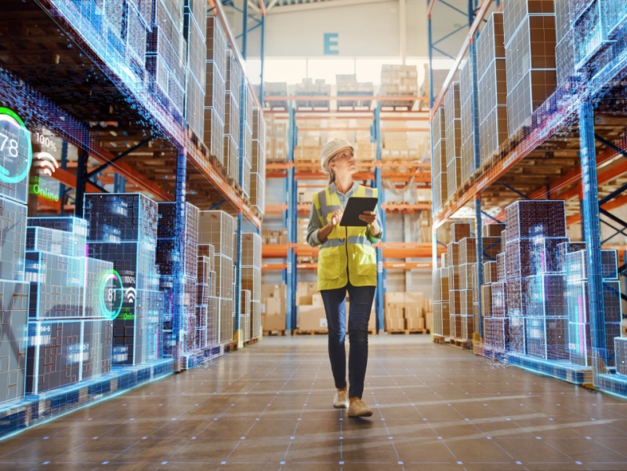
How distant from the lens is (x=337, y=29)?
79.6ft

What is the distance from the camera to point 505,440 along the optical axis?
10.3 feet

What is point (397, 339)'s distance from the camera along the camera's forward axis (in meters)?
14.5

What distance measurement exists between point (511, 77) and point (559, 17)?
4.54ft

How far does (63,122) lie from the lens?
6.49m

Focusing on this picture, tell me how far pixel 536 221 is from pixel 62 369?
5.70 metres

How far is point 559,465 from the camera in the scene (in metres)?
2.62

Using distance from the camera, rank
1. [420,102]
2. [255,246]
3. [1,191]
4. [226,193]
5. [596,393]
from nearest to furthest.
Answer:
[1,191]
[596,393]
[226,193]
[255,246]
[420,102]

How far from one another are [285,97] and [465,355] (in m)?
13.2

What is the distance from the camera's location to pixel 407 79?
1949 cm

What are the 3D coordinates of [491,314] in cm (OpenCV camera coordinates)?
(290, 129, 925)

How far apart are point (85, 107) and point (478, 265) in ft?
21.5

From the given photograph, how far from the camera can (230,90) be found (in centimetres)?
1067

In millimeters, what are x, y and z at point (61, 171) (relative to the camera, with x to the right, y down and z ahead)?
(-5063, -1284, 11599)

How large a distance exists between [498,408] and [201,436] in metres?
2.20

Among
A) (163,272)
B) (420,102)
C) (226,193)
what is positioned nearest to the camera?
(163,272)

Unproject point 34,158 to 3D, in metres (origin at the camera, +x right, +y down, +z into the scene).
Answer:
(-4.08, -1.13, 8.47)

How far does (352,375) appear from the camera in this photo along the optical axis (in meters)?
3.76

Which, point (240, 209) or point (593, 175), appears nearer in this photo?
point (593, 175)

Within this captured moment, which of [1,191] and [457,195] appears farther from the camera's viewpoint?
[457,195]

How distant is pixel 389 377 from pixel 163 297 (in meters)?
2.91

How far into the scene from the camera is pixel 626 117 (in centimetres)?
622

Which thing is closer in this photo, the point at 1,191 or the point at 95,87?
the point at 1,191
